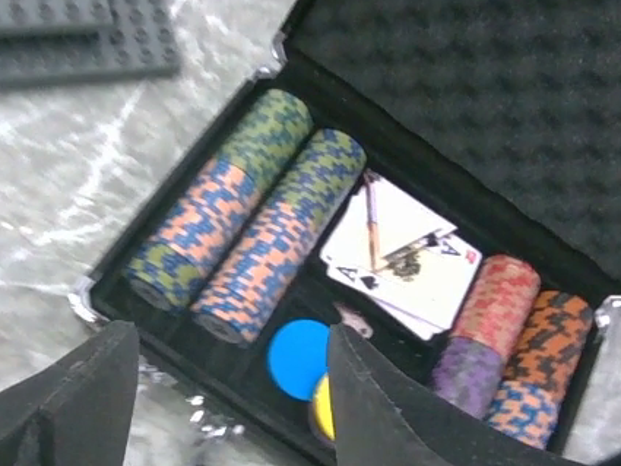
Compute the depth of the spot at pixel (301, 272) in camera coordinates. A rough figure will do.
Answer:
0.41 m
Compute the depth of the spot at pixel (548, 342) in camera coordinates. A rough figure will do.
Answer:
0.42 m
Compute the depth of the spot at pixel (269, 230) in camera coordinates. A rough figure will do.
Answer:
0.38 m
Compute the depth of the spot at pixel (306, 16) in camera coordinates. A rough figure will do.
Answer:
0.42 m
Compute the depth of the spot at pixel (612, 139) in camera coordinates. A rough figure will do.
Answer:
0.41 m
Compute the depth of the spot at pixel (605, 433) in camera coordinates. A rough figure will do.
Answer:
0.46 m
